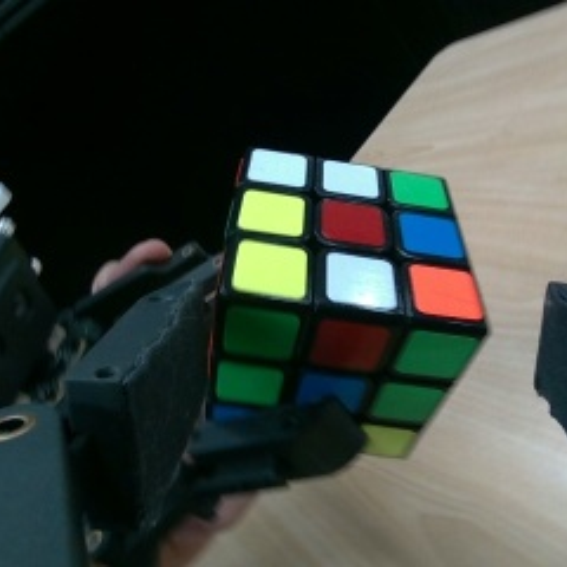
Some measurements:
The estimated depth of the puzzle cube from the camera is 114mm.
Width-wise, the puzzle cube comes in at 61mm.
